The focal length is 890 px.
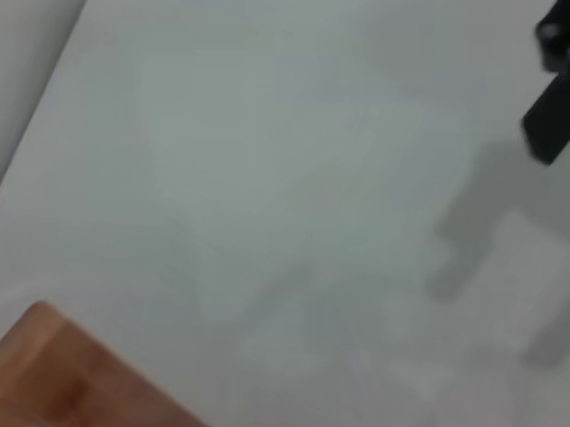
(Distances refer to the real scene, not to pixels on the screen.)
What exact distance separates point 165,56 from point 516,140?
7.77 inches

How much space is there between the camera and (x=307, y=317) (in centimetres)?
39.2

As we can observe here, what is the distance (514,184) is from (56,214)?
8.96 inches

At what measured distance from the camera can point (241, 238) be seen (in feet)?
1.381

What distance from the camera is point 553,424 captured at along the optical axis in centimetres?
34.2

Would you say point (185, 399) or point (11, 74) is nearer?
point (185, 399)

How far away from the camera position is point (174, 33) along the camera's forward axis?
0.497 m

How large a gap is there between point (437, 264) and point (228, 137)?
12.9cm

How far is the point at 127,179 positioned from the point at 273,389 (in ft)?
0.466

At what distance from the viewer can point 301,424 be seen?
14.59 inches

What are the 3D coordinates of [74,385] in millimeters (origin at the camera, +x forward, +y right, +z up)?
(278, -66, -54)

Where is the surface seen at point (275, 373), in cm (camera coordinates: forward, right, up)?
(38.4, -0.4, -6.8)

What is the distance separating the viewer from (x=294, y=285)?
1.316ft

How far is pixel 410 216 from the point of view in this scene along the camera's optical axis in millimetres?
400

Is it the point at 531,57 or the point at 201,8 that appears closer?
the point at 531,57

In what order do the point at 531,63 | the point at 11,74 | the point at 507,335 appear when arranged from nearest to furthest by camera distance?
1. the point at 507,335
2. the point at 531,63
3. the point at 11,74

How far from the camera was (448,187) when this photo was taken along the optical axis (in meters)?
0.401

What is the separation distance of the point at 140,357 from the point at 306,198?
106 mm

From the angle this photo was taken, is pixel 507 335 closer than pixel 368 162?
Yes

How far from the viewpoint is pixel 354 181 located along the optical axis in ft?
1.368

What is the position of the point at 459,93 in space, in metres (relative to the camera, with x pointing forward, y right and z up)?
(0.423, 0.081, 0.056)

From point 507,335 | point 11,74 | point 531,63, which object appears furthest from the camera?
point 11,74

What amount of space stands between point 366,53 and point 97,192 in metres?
0.155
